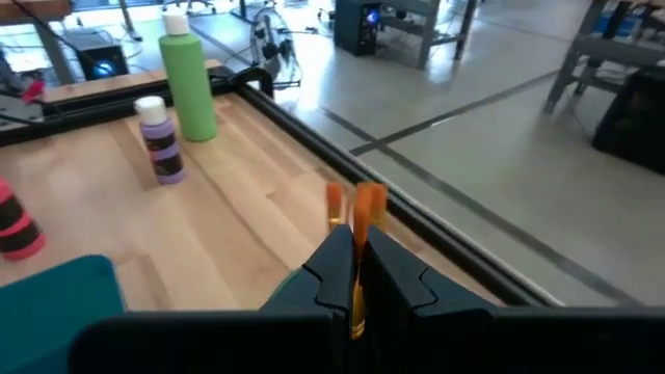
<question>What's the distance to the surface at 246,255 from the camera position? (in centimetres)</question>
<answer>32.3cm.</answer>
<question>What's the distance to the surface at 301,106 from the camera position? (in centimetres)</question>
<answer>246.5cm.</answer>
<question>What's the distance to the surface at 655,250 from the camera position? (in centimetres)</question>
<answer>148.1cm.</answer>
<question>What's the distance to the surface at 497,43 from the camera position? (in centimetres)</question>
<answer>385.0cm.</answer>
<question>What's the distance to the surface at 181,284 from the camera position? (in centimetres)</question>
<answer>29.4cm.</answer>
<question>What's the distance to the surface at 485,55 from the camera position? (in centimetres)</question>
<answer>349.5cm.</answer>
